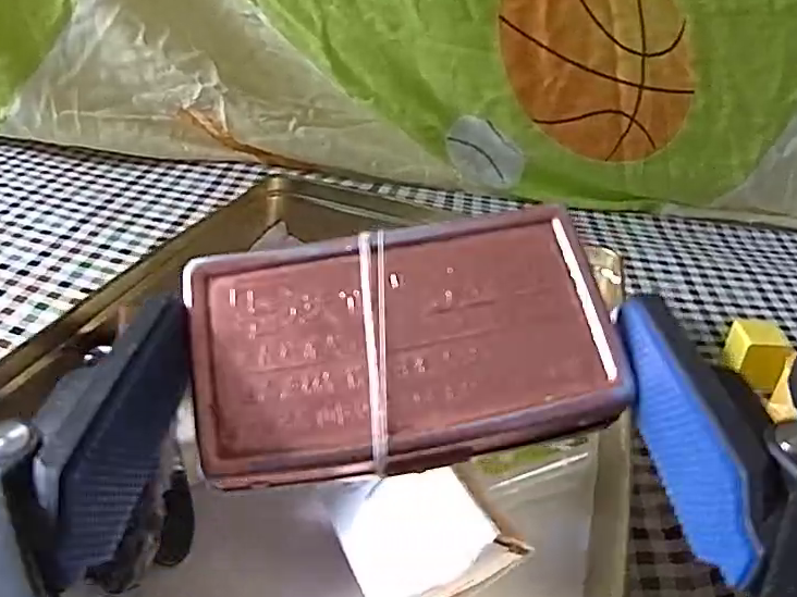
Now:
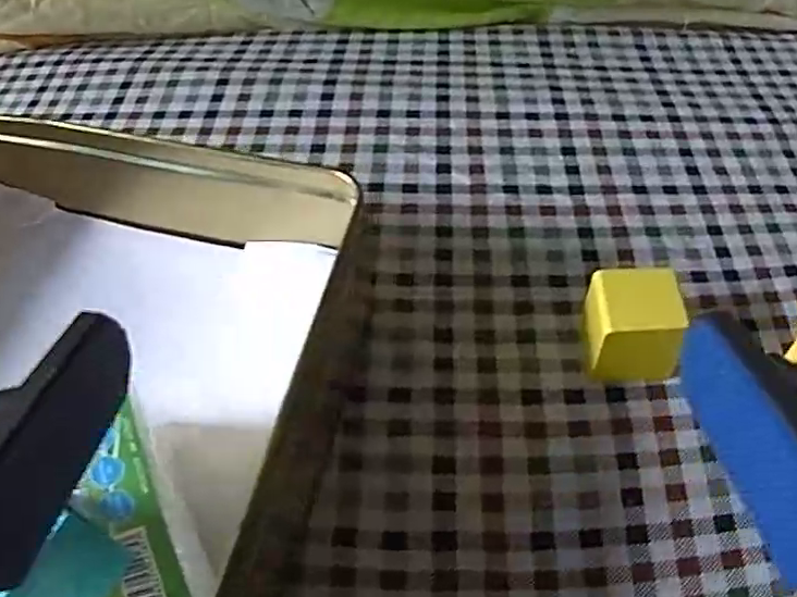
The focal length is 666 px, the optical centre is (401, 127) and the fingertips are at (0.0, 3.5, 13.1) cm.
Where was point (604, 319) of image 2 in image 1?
[745, 339]
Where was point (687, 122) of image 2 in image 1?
[759, 275]
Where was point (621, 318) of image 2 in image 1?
[756, 339]
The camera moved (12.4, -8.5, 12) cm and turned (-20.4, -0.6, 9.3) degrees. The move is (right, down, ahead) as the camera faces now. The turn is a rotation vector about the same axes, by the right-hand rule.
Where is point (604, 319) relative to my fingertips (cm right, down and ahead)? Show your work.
Match in image 1: (745, 339)
Lens distortion: too large to triangulate
Depth by eye ≈ 18.4 cm
Right of the camera ≈ 6.0 cm
Down from the camera ≈ 5.6 cm
From the fingertips = (right, down, depth) − fingertips = (6.0, 5.6, 18.4) − (0.0, 3.5, 13.1) = (6.0, 2.1, 5.3) cm
If I closed now, would that point be between the fingertips? no
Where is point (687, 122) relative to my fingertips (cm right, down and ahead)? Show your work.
Match in image 1: (759, 275)
Lens distortion: too large to triangulate
Depth by eye ≈ 29.9 cm
Right of the camera ≈ 13.7 cm
Down from the camera ≈ -0.3 cm
From the fingertips = (right, down, depth) − fingertips = (13.7, -0.3, 29.9) − (0.0, 3.5, 13.1) = (13.7, -3.8, 16.8) cm
If I closed now, would that point be between the fingertips? no
